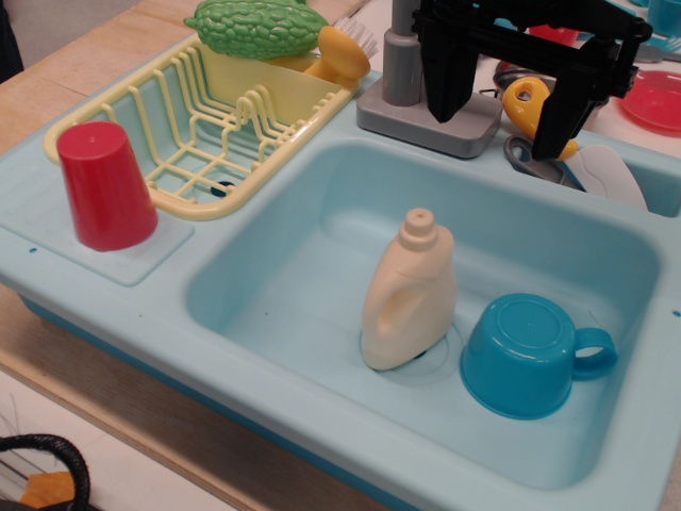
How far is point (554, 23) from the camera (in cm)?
25.2
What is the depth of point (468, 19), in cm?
28.9
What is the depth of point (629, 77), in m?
0.25
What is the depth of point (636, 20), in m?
0.25
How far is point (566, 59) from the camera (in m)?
0.27
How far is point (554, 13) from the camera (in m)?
0.25
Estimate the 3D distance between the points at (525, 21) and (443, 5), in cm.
4.3
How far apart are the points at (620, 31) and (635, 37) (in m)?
0.006
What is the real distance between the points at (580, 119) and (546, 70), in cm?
2.5
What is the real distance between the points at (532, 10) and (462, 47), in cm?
4.3
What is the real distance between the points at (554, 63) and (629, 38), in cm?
3.2
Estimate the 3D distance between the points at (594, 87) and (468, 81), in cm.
7.5
